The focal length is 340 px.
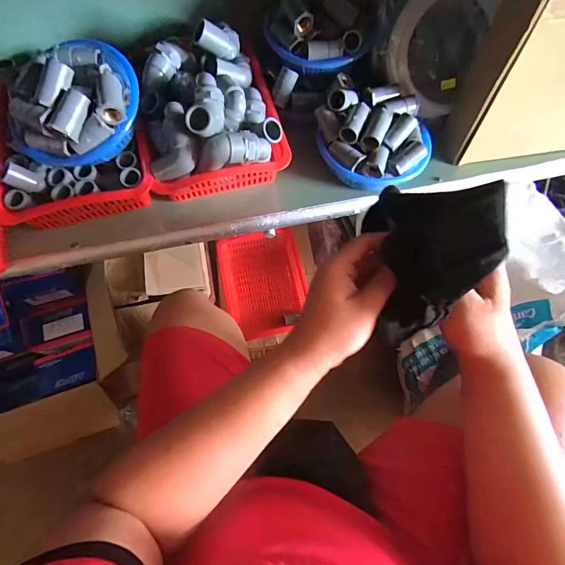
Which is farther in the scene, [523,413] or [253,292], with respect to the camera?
[253,292]

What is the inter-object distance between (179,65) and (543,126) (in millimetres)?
609

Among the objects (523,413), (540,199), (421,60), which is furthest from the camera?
(540,199)

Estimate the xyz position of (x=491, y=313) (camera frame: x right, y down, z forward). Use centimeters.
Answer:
(16.7, 2.5, 27.5)

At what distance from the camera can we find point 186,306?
24.12 inches

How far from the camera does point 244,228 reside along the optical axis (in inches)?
20.31

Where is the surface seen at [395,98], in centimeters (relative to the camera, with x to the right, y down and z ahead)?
(17.0, -27.7, 51.7)

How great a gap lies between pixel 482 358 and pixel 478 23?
1.764ft

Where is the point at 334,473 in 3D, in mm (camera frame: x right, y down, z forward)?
(70, 253, 457)

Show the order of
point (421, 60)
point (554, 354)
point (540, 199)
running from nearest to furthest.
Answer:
1. point (421, 60)
2. point (540, 199)
3. point (554, 354)

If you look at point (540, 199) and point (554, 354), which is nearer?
point (540, 199)

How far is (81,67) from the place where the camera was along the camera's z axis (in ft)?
1.40

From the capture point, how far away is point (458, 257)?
0.917ft

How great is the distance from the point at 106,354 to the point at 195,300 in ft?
0.92

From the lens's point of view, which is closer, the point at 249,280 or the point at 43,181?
the point at 43,181

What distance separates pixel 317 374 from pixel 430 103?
507mm

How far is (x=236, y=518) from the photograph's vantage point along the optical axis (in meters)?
0.34

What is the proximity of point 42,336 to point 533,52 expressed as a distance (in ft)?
3.63

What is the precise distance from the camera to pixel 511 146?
62.0cm

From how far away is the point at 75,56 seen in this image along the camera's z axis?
43.6 cm

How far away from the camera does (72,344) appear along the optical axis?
81.7cm

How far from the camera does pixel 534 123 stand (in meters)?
0.59

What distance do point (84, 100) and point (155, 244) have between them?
0.19 meters
